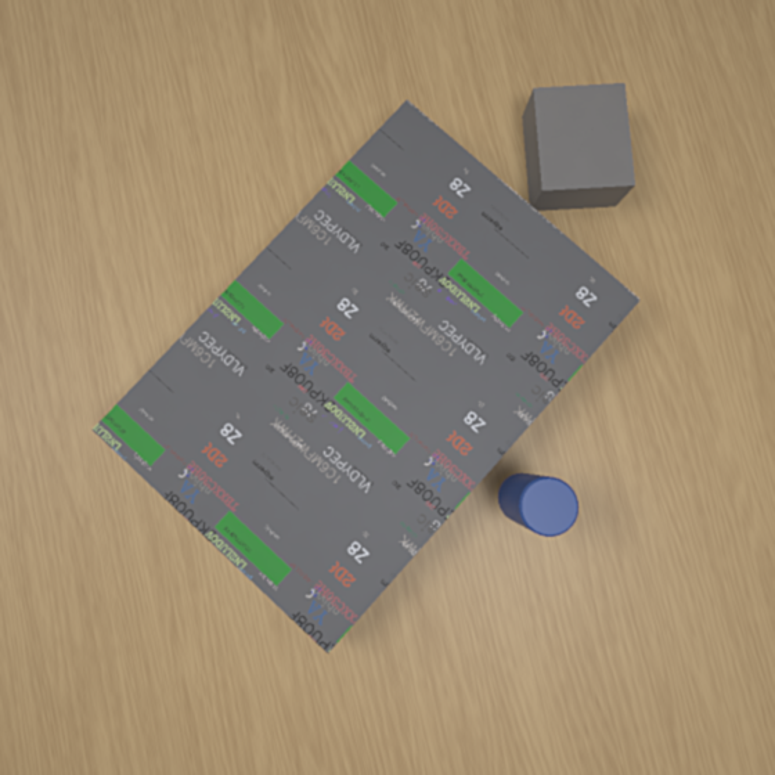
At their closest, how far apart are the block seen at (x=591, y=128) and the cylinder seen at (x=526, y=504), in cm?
15 cm
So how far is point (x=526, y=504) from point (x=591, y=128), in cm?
21 cm
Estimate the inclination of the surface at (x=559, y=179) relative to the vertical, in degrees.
90 degrees
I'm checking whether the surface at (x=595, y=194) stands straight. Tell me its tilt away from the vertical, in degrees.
1 degree
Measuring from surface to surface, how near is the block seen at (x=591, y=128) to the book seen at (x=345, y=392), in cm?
1 cm
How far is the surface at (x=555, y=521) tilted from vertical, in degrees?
90 degrees
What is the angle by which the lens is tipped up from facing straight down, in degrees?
6 degrees
